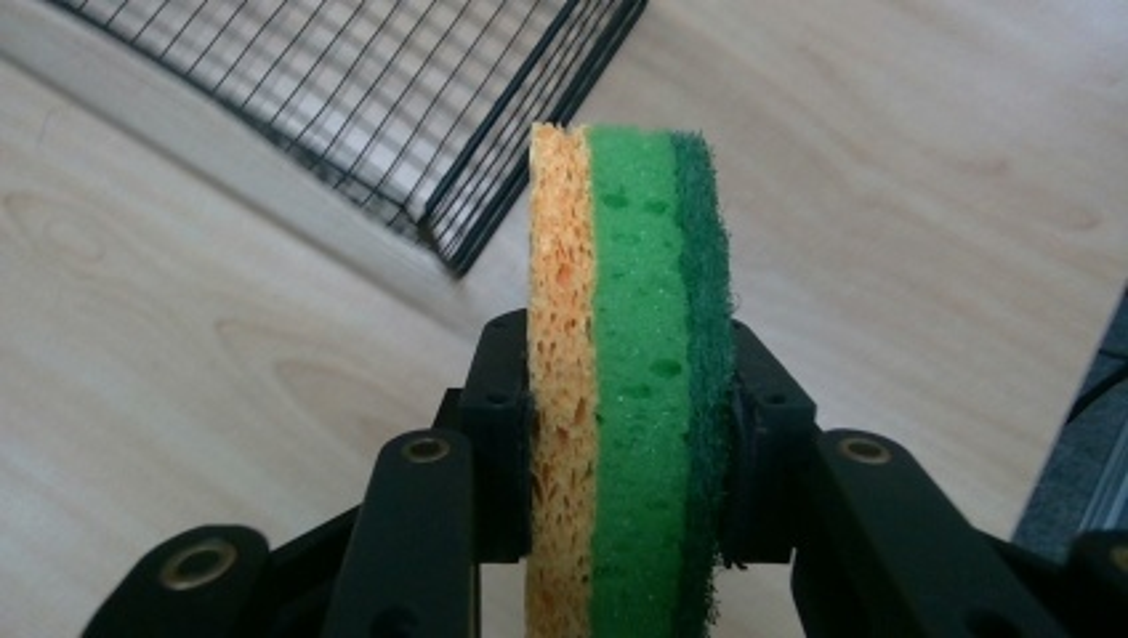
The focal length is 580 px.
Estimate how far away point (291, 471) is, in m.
0.211
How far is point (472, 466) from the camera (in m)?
0.070
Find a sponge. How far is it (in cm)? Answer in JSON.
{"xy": [629, 296], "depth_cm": 7.9}
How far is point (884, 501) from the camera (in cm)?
6.3
